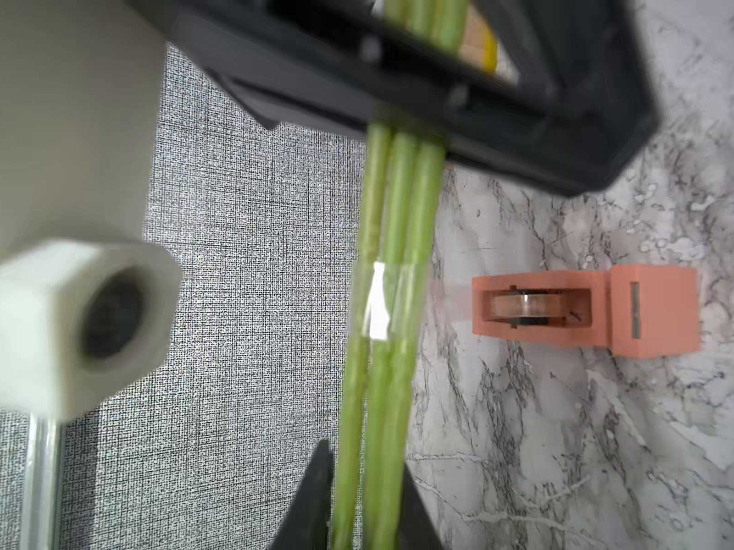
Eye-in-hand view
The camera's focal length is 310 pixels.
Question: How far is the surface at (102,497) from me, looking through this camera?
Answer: about 424 mm

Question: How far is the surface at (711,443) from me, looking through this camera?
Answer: about 167 mm

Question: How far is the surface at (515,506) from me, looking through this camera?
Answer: about 267 mm

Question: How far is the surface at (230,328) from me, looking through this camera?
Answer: about 508 mm

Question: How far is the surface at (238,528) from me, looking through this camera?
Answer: about 488 mm

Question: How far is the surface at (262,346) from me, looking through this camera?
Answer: about 525 mm

